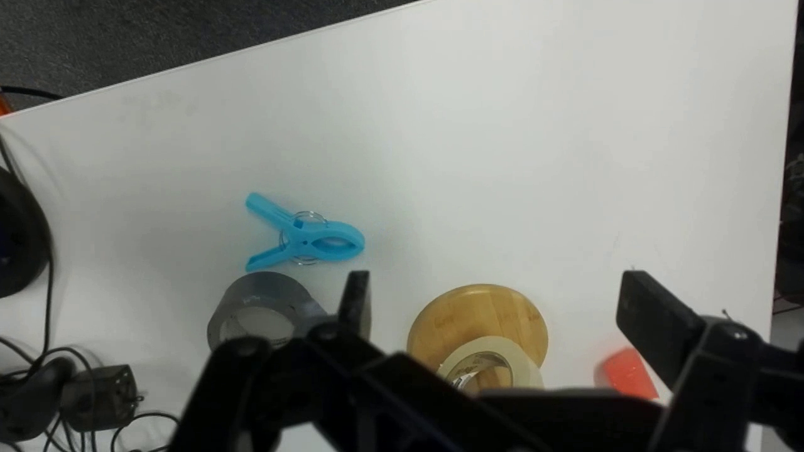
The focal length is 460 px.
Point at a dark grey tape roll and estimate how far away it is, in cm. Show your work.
Position in the image: (258, 299)
Edge pixels: (215, 311), (321, 308)
Apparent size = √((321 − 215)² + (311 − 308)²) = 106 px
Real size ≈ 10.6 cm
Distance from the camera = focal length × real size / apparent size = 460 × 10.6 / 106 = 46.0 cm
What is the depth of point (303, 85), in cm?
42.2
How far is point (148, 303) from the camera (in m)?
0.507
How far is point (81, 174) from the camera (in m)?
0.443
